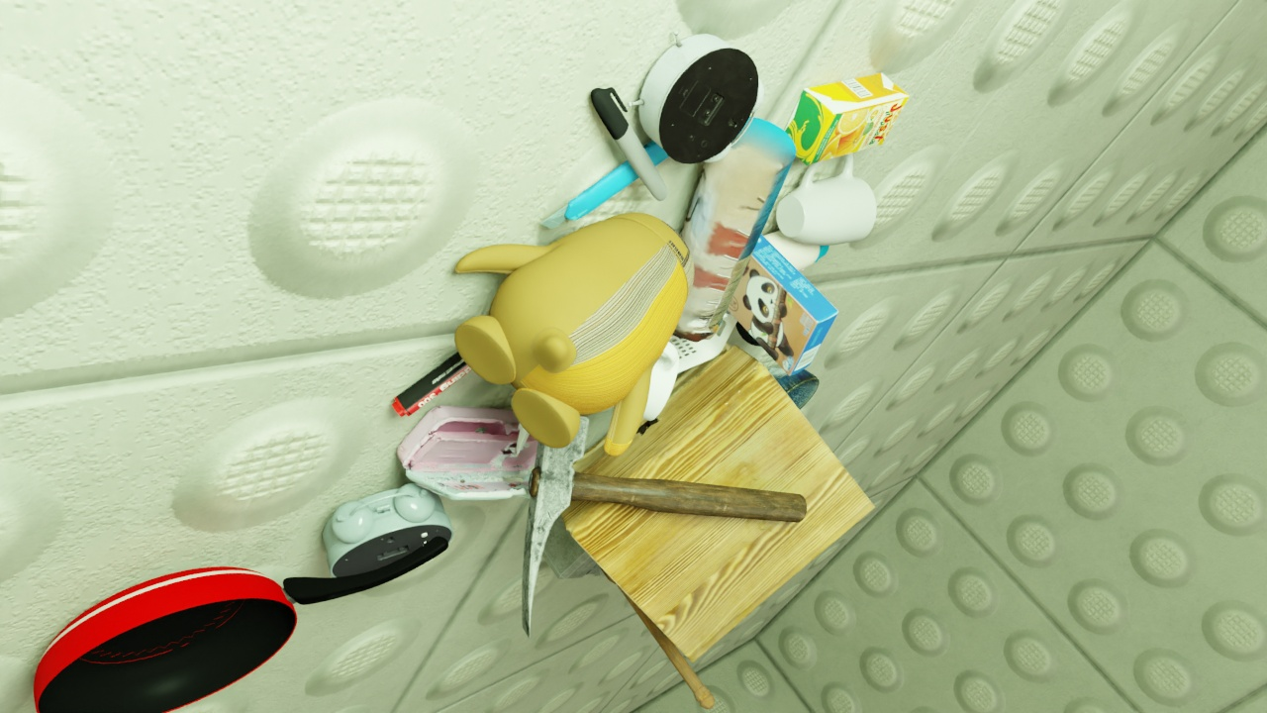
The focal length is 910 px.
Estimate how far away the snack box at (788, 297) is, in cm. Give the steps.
Edge pixels: (763, 236), (790, 373)
Actual size across the line of sight ≈ 14.2 cm
Apparent size = √((790 - 763)² + (373 - 236)²) = 140 px
Depth = focal length · actual size / apparent size = 910 · 14.2 / 140 = 92.3 cm
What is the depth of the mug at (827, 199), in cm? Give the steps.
Edge pixels: (775, 208), (877, 208)
Actual size across the line of sight ≈ 10.6 cm
Apparent size = 877 - 775 = 102 px
Depth = focal length · actual size / apparent size = 910 · 10.6 / 102 = 94.6 cm
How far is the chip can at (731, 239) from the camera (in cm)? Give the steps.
Edge pixels: (771, 122), (677, 334)
Actual size across the line of sight ≈ 21.9 cm
Apparent size = √((771 - 677)² + (334 - 122)²) = 232 px
Depth = focal length · actual size / apparent size = 910 · 21.9 / 232 = 85.9 cm
